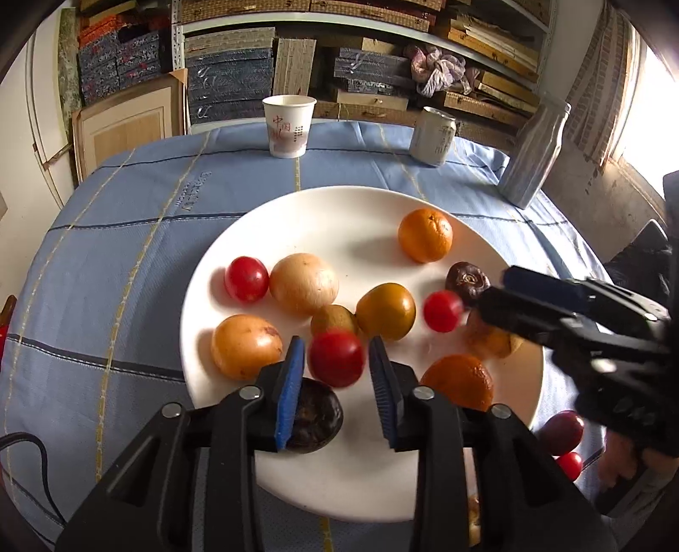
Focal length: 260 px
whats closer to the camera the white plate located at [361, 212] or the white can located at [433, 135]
The white plate is nearer.
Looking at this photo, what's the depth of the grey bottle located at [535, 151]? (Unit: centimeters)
Roughly 27.8 cm from the viewpoint.
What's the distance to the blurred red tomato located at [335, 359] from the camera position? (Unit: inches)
The depth is 4.7 in.
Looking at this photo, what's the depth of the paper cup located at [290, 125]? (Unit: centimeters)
About 29.3 cm.
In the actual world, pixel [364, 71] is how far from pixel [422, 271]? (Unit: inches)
Just about 44.5 in.
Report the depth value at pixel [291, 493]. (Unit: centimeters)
Close to 8.5 cm.
